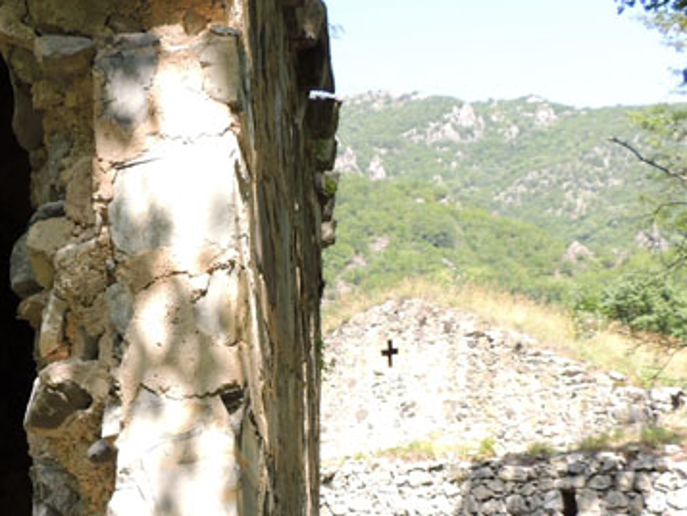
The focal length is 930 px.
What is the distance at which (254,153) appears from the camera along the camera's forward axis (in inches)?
92.3

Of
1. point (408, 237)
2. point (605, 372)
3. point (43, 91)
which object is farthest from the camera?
point (408, 237)

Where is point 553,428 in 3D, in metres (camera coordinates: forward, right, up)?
(14.28, 3.08, -2.57)

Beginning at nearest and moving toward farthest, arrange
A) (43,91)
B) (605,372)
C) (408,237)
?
(43,91) → (605,372) → (408,237)

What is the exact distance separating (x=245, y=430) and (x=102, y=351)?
0.41 m

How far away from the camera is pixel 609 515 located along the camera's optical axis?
39.6ft

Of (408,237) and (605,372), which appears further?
(408,237)

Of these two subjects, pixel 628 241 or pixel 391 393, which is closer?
pixel 391 393

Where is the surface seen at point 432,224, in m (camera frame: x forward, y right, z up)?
(38.60, 3.38, 1.23)

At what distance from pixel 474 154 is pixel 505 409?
5322 centimetres

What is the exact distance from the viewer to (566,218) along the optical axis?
5145 centimetres

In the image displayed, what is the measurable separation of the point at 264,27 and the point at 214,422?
4.80ft

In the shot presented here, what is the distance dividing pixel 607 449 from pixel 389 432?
13.5 feet

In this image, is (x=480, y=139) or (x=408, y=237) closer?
(x=408, y=237)

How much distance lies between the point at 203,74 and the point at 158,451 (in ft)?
2.66

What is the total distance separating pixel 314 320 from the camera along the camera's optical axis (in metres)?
6.10

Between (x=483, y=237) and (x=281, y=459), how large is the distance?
36199 millimetres

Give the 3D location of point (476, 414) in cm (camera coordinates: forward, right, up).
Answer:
(1509, 208, -252)

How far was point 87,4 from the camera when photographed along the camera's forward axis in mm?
2173

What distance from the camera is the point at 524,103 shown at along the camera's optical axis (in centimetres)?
7718

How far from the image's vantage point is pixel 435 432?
50.1ft

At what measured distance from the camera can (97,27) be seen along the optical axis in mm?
2156

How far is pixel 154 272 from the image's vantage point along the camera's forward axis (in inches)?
73.4
